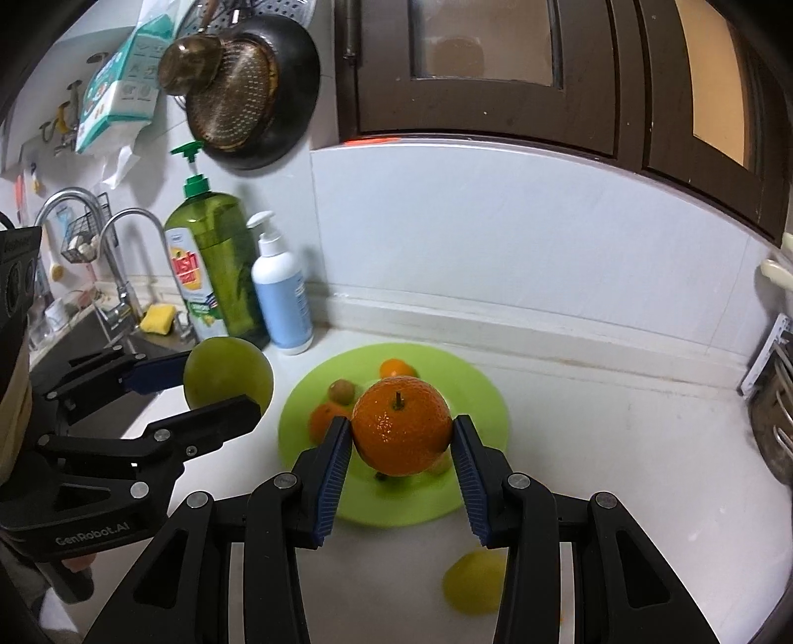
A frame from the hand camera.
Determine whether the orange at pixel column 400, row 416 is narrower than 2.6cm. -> no
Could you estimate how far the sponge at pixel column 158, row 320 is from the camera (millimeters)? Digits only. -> 463
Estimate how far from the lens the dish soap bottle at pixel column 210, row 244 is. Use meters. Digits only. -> 0.28
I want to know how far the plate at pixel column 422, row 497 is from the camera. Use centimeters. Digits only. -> 22
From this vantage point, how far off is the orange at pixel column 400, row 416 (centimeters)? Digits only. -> 11
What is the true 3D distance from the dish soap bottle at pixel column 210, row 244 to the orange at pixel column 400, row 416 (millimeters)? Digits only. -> 309
